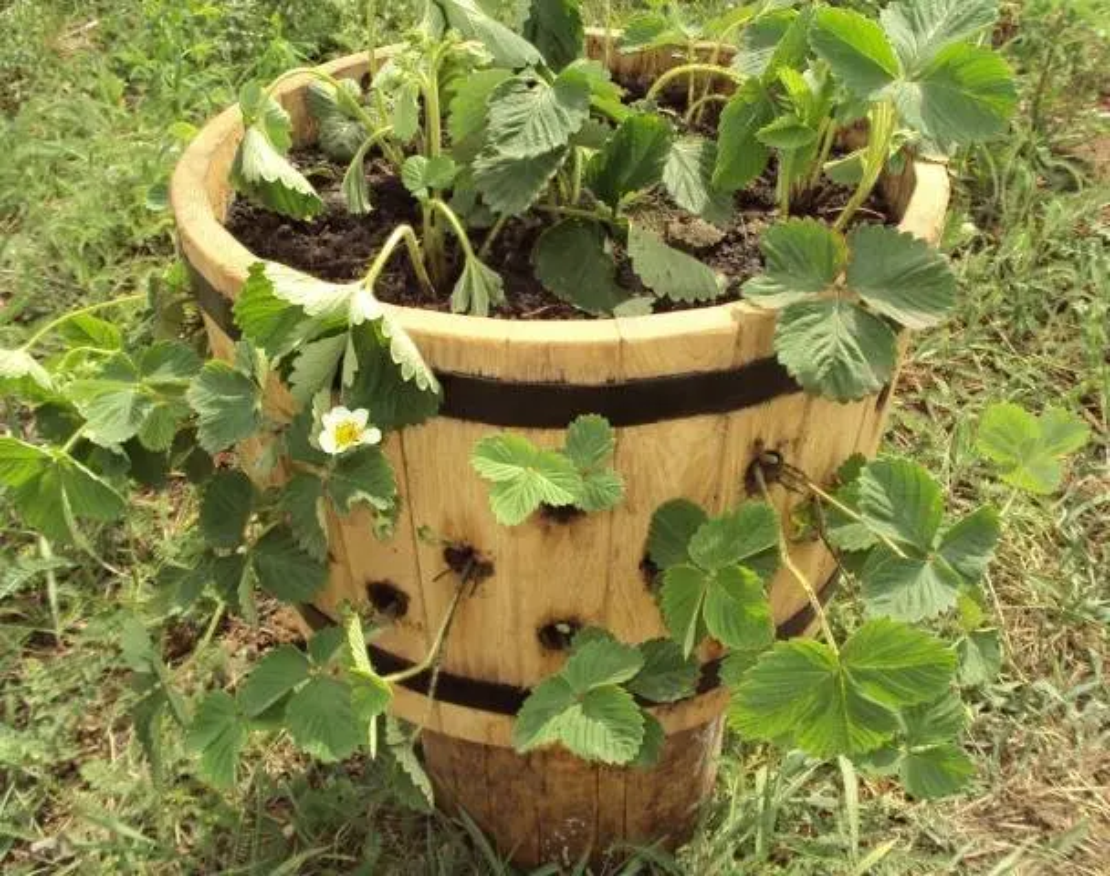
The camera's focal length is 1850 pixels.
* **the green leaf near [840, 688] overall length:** 13.7 cm
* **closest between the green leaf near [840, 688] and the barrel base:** the green leaf
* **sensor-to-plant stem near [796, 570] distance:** 119.6 cm
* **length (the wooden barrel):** 53.2 cm
